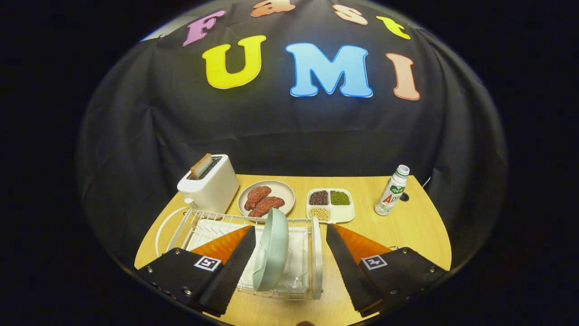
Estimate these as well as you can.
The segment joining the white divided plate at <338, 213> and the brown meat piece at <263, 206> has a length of 23.8cm.
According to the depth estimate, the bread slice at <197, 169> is 40.6cm from the camera.
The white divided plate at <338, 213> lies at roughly 43.0cm from the camera.
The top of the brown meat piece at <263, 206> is 3.1cm above the tabletop.
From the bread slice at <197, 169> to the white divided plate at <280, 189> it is 31.0cm.
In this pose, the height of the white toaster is 16.5cm.
